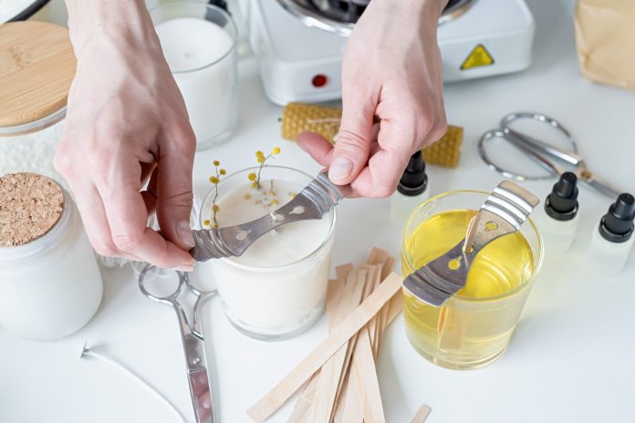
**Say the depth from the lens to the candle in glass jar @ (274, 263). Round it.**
approx. 26 in

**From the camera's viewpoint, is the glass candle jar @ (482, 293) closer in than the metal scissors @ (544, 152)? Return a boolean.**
true

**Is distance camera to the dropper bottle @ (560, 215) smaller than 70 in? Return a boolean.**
true

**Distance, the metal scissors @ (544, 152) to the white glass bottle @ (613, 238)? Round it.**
approx. 4 in

